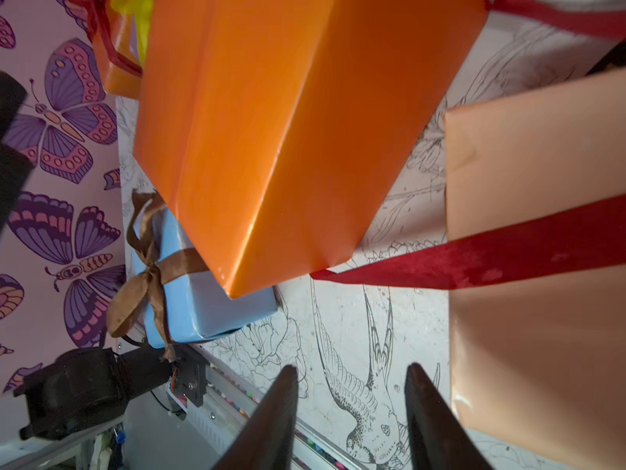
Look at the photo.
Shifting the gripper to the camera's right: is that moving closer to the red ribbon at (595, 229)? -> Yes.
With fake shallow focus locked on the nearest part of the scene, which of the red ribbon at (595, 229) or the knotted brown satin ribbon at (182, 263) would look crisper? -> The red ribbon.
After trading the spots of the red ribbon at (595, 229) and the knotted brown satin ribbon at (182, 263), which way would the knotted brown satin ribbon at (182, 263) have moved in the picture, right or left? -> Right.
